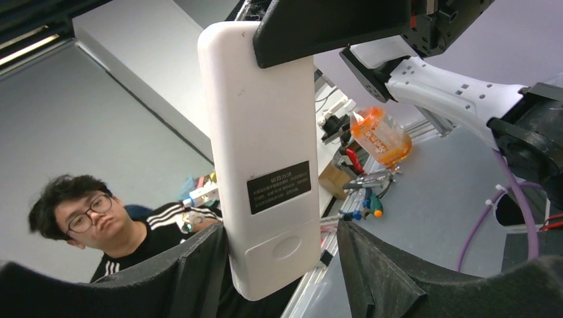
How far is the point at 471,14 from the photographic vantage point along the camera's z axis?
0.241 meters

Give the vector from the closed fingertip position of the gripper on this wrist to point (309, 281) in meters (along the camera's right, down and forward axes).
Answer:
(0.056, 0.258, 0.537)

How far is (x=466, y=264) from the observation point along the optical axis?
0.392 m

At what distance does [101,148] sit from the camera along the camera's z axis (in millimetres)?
2796

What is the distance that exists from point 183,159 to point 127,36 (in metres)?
1.422

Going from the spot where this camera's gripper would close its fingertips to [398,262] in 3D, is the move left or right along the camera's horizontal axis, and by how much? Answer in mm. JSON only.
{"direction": "right", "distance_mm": 34}

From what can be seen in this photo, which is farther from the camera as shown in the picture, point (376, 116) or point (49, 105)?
point (49, 105)

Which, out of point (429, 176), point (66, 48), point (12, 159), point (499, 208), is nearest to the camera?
point (499, 208)

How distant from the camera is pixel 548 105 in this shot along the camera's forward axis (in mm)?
282

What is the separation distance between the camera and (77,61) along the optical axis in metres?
2.947

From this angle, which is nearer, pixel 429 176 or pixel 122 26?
pixel 429 176

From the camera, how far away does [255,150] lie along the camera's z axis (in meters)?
0.123

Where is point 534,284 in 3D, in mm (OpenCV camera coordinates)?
(36, 18, 41)

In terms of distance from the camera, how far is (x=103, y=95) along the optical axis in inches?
116.29

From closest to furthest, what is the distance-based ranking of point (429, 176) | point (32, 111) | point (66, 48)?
1. point (429, 176)
2. point (32, 111)
3. point (66, 48)

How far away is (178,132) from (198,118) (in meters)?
0.346

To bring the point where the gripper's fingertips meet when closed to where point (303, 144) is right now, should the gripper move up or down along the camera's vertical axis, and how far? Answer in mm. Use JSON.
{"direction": "up", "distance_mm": 35}

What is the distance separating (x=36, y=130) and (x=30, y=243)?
102.3 cm

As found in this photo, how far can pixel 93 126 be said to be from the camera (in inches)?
111.23

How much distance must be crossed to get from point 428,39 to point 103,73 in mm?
3557

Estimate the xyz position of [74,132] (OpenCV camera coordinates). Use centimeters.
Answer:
(-203.5, -29.0, 273.4)

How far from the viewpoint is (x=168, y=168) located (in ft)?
9.884

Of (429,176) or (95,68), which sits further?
(95,68)

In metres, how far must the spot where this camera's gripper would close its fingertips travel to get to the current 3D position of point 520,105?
0.304

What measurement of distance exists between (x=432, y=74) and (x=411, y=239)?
28.1 centimetres

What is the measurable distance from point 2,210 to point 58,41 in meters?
1.745

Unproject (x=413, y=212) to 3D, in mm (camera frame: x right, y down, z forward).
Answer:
(244, 95, 555)
